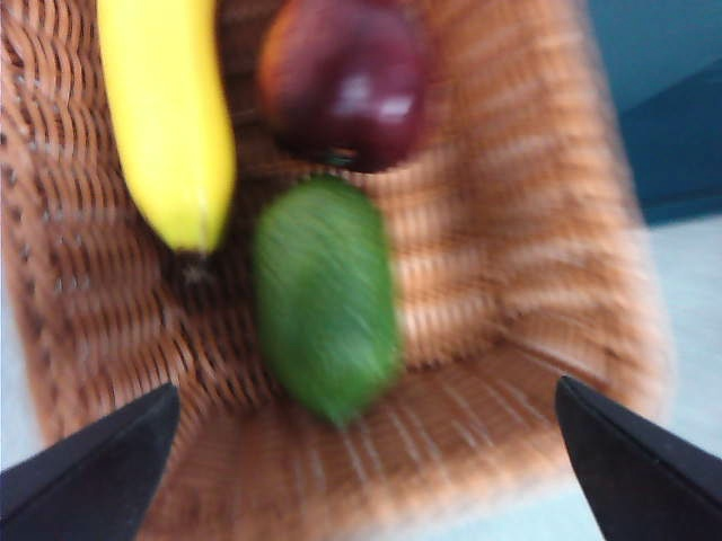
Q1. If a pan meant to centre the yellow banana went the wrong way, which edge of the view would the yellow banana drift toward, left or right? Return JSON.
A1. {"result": "left"}

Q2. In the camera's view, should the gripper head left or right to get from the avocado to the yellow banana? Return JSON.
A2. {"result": "left"}

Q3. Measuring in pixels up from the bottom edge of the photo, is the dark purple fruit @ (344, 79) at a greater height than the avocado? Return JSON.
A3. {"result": "yes"}

